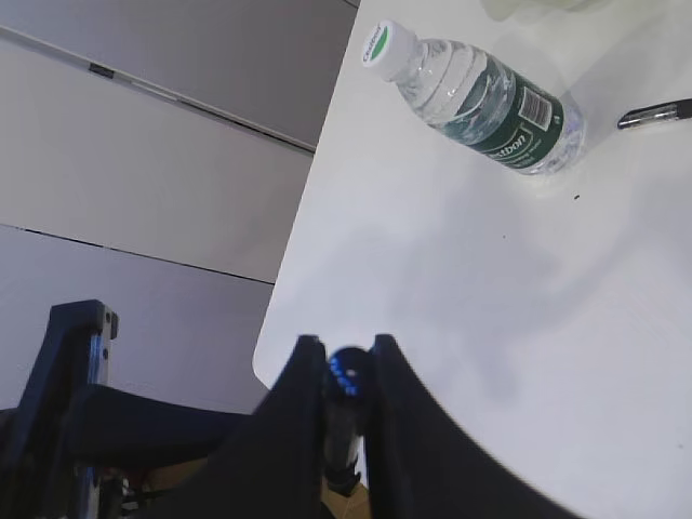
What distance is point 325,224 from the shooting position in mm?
705

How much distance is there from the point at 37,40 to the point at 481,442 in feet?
3.609

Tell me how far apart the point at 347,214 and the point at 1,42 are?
2.709 feet

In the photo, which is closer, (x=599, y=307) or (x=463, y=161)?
(x=599, y=307)

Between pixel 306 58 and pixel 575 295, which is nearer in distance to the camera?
pixel 575 295

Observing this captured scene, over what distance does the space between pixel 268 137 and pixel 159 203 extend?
30.7 cm

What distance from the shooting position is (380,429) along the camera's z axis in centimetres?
8.5

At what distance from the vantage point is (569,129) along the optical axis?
15.26 inches

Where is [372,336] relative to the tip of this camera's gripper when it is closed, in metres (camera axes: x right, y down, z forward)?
(0.027, 0.078, 0.436)

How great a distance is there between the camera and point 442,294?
0.483 meters

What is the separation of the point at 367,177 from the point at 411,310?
0.648 feet

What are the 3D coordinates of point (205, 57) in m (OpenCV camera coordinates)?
(-0.324, -0.412, 1.217)

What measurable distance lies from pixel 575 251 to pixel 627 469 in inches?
5.61

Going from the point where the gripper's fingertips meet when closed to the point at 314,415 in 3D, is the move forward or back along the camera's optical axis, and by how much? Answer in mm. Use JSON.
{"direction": "back", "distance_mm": 36}

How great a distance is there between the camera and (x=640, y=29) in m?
0.382

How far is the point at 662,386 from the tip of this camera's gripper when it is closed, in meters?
0.270

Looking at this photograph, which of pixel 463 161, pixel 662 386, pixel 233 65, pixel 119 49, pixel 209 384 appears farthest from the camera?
pixel 209 384

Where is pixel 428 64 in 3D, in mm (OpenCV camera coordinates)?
(51, -111, 339)

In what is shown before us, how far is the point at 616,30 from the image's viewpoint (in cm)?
39.8

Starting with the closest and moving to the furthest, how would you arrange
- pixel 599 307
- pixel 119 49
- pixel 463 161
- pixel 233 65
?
pixel 599 307 → pixel 463 161 → pixel 119 49 → pixel 233 65

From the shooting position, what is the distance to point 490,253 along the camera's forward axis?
0.446 meters

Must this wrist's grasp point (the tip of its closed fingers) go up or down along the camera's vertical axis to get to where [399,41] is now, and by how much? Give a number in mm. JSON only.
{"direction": "up", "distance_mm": 145}

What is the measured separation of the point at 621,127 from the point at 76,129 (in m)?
1.087

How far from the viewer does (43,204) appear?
3.885 feet

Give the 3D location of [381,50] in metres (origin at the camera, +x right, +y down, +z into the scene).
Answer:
(0.020, -0.115, 0.325)

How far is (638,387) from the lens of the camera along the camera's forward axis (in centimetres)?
32.1

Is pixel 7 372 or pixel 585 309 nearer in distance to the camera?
pixel 585 309
